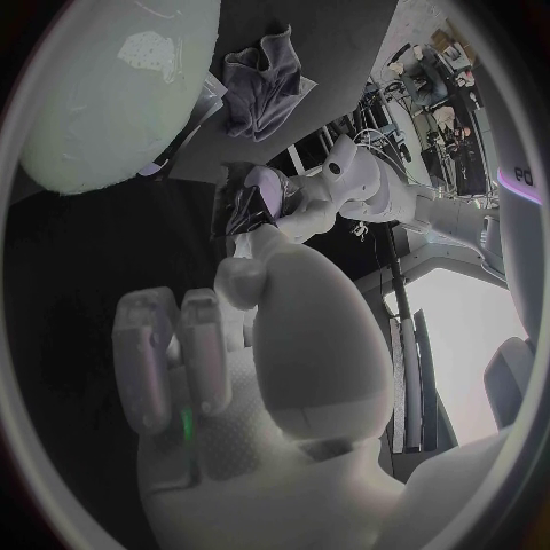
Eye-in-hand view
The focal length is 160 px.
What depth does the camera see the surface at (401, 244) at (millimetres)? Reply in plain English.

In this image, the depth of the surface at (401, 244) is roughly 2237 mm.

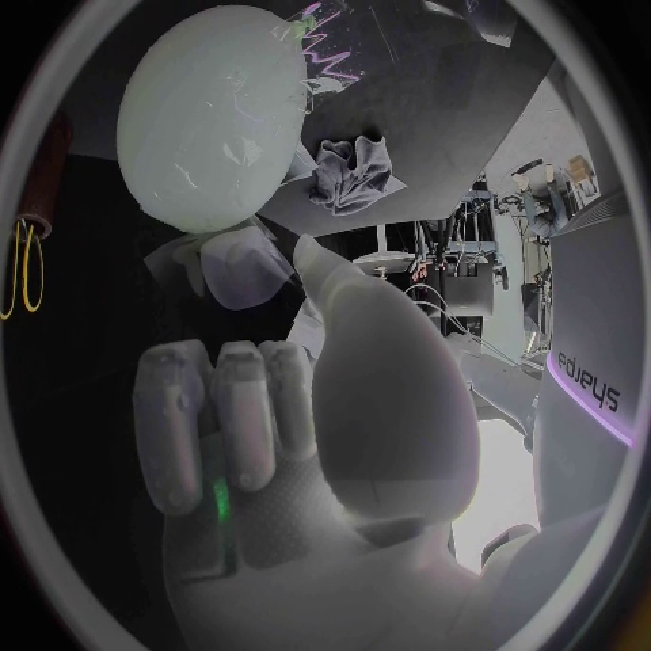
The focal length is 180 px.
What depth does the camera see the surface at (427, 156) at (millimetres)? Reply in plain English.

In this image, the depth of the surface at (427, 156) is roughly 269 mm.

